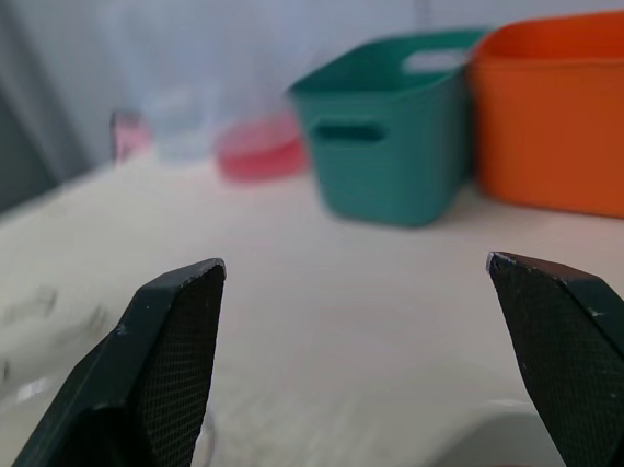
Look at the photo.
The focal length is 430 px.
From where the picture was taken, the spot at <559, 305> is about 7.2 centimeters away.
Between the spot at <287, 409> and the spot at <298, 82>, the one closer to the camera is the spot at <287, 409>.
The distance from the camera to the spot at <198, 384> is 7.9 centimeters.
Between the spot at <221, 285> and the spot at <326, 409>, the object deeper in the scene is the spot at <326, 409>.
